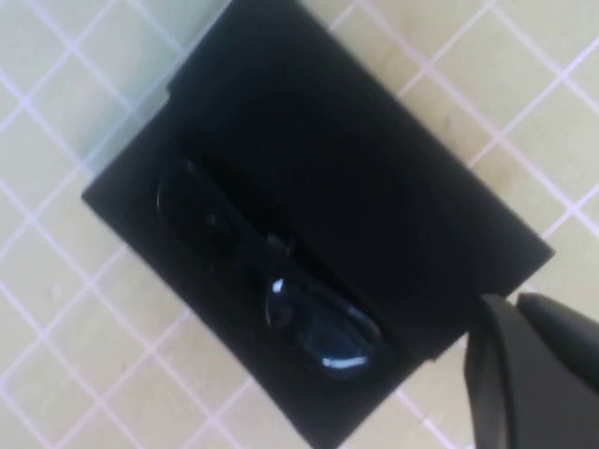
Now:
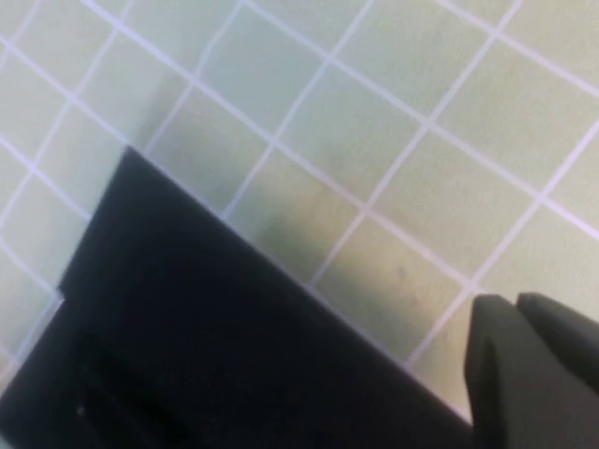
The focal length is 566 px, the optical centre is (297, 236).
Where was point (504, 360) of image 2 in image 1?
on the gripper
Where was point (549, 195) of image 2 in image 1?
[569, 74]
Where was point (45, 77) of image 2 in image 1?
out of view
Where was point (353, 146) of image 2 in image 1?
[425, 14]
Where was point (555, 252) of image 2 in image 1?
[566, 117]
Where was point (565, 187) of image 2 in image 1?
[582, 70]
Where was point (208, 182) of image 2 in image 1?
hidden
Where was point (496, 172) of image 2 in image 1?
[534, 52]
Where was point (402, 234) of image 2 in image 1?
[453, 90]
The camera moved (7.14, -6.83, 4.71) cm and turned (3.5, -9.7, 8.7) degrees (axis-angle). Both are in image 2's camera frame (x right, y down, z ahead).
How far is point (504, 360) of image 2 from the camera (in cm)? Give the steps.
Same point in image 1: it moves with the camera, so can't triangulate
Depth by eye ≈ 9.2 cm
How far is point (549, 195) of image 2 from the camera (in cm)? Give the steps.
Same point in image 1: (569, 74)
Lens distortion: small
With the camera's turn undone = (569, 74) rotated by (-3.5, 9.7, -8.7) degrees = (663, 47)
Parallax in y = 47 - 195 = -148 px
Pixels from centre = 47 - 236 = -189 px
Depth = (focal length · move down - pixels from centre · move ahead) / parallax = (566 · (-6.83) - (-189) · 4.71) / (-148) = (-3865.78 - (-890.19)) / (-148) = -2975.59 / (-148) = 20.1 cm
